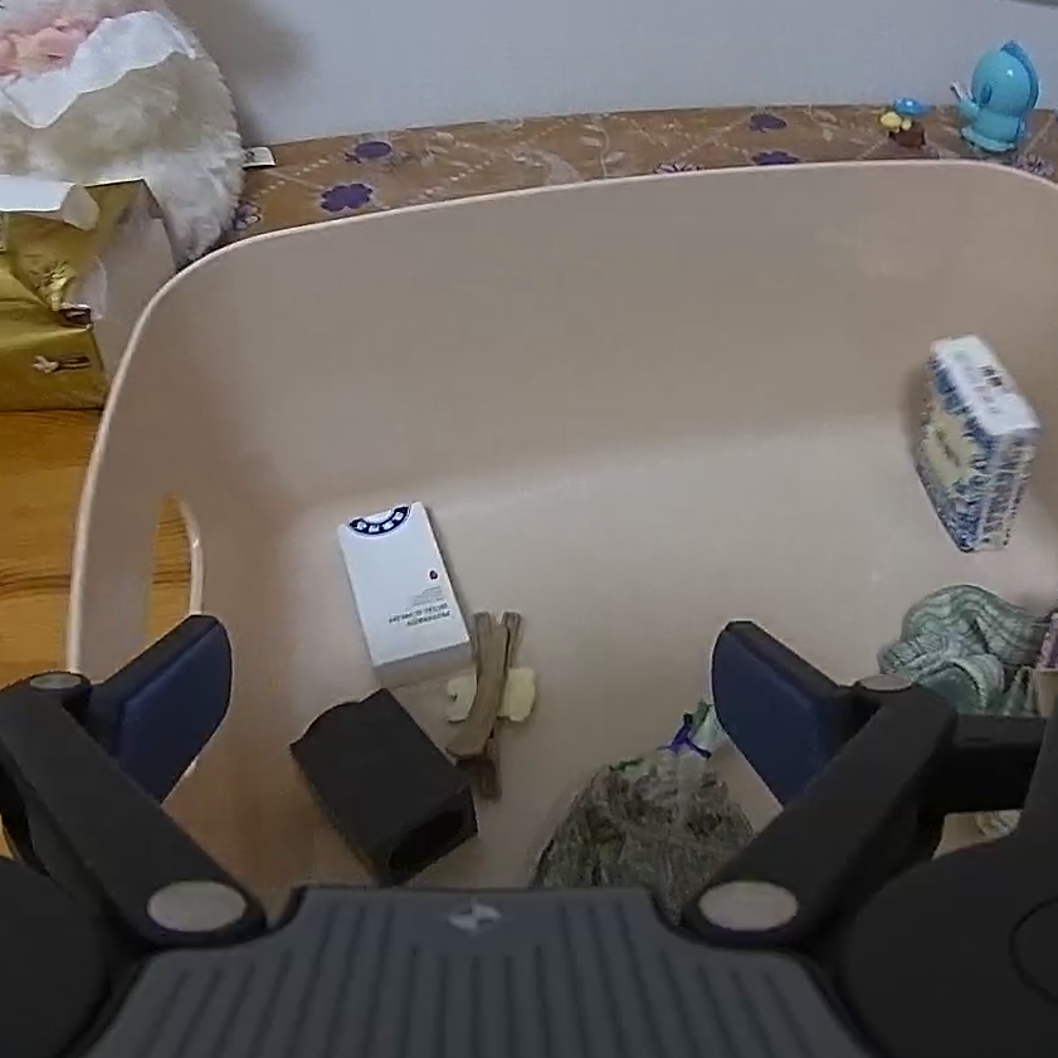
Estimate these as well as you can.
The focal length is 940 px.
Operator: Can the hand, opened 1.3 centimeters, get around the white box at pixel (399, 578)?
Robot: Nope.
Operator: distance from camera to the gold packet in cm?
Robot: Approx. 36.7 centimeters.
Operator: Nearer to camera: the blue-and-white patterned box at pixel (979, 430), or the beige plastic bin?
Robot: The blue-and-white patterned box.
